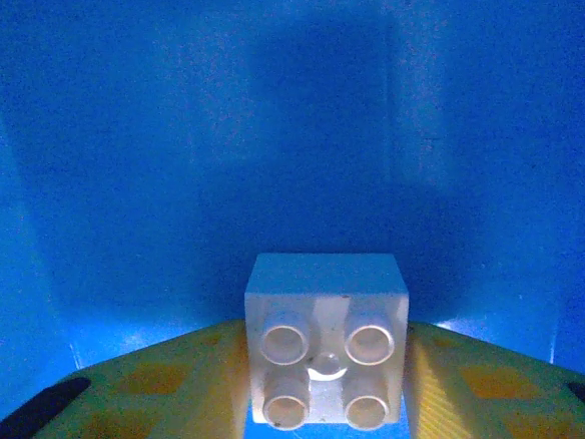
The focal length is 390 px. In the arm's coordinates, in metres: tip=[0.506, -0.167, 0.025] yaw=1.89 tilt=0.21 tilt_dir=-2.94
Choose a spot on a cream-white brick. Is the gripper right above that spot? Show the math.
Cream-white brick: at (326, 354)
Spot straight below the gripper: (325, 341)
Gap right in the image ~ 0.001 m
Gap up in the image ~ 0.005 m (as if seen from straight overhead; perspective puts the point's pixel below the landing spot)
Image right, in the arm's axes = (cos(yaw), sin(yaw)) = (cos(1.89), sin(1.89)) = (-0.314, 0.949)
Image up, in the arm's axes = (-sin(yaw), cos(yaw)) = (-0.949, -0.314)
Move = gap right * image right + gap up * image up = 0.001 * (-0.314, 0.949) + 0.005 * (-0.949, -0.314) = (-0.005, -0.001) m
Goal = tip + move = (0.506, -0.167) + (-0.005, -0.001) = (0.501, -0.168) m
Distance to move = sqrt((-0.005)**2 + (-0.001)**2) = 0.005 m
Lined up (within 0.02 m)? 0.005 < 0.02, so yes
